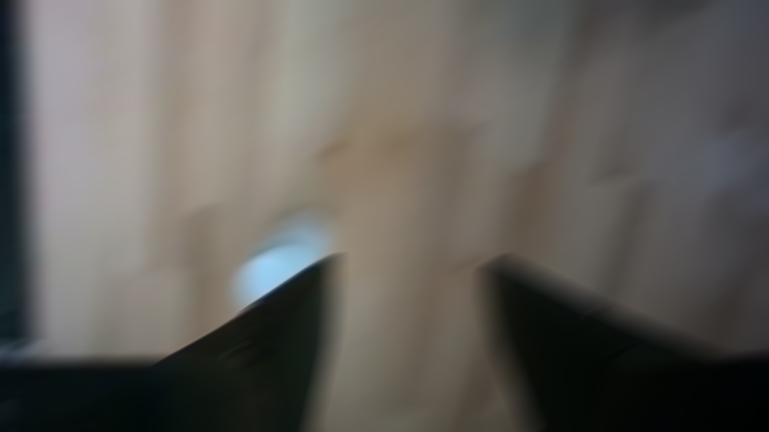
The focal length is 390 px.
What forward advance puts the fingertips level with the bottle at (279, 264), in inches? 2.9
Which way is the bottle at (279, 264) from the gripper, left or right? left
